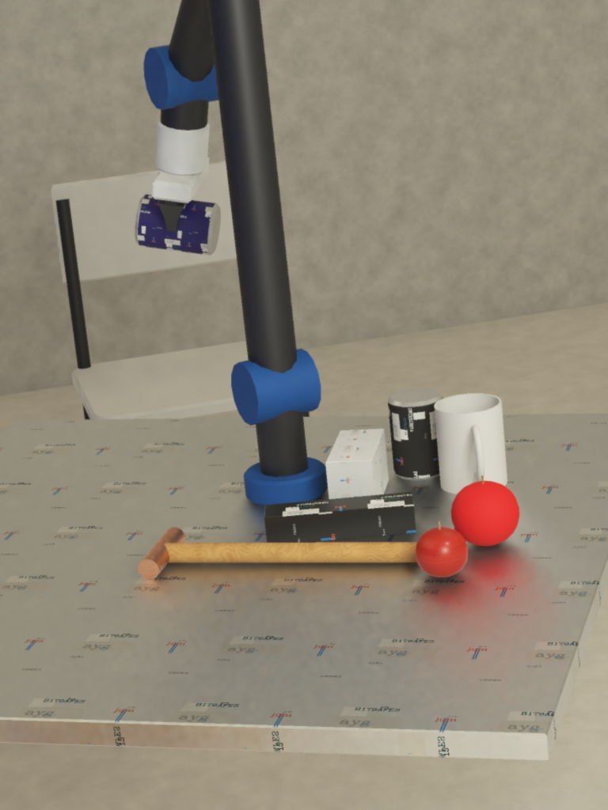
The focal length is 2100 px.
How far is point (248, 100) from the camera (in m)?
2.641
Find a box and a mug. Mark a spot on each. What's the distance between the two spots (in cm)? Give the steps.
Box: pixel (340, 518), depth ≈ 262.3 cm
Mug: pixel (470, 440), depth ≈ 272.3 cm
Offset in the image plane ≈ 19.5 cm
Depth offset = 272.3 - 262.3 = 10.0 cm
Straight-line distance = √(offset in the image plane² + depth offset²) = √(19.5² + 10.0²) = 21.9 cm
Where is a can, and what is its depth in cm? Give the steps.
Position in the image: (188, 232)
Opposite edges: (135, 219), (219, 230)
Size in pixels = √((219 - 135)² + (230 - 219)²) = 85 px
Real size ≈ 11.8 cm
Distance from the camera = focal length · real size / size in pixels = 2100 · 11.8 / 85 = 291.5 cm
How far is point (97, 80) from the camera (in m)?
5.799
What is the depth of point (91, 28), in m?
5.758
